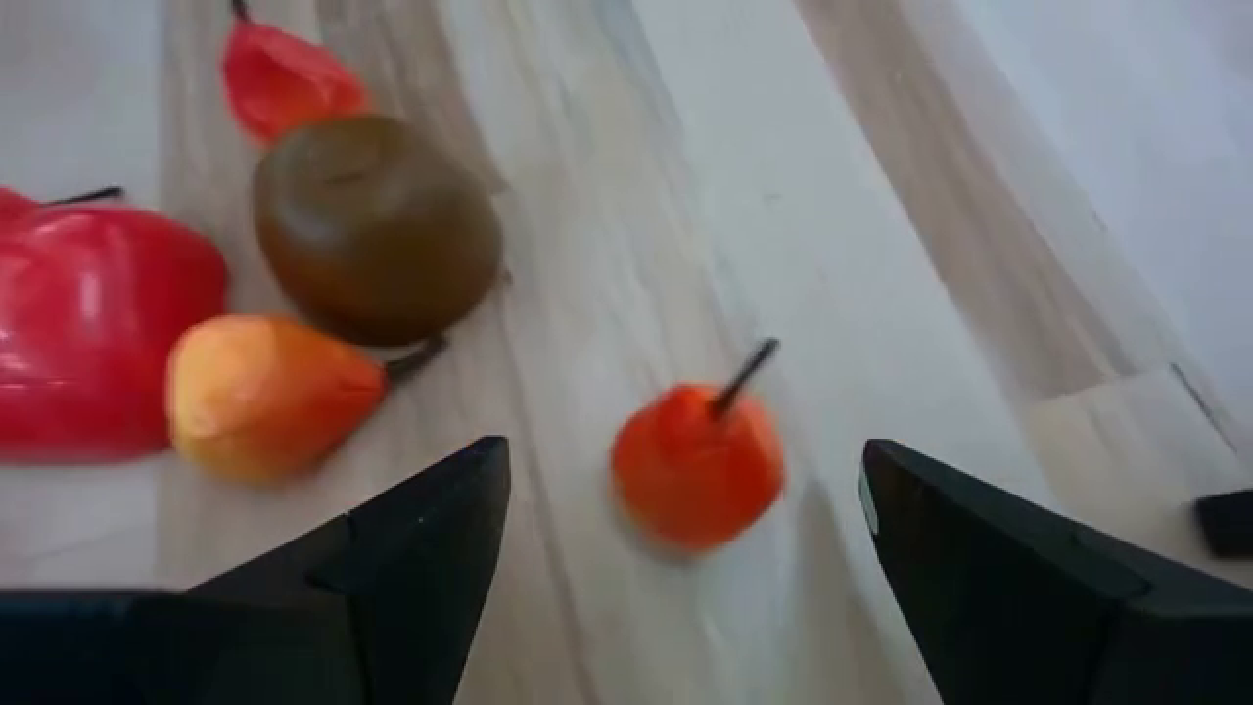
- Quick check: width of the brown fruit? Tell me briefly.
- Best guess: 5 cm.
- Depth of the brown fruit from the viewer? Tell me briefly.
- Looks like 12 cm.
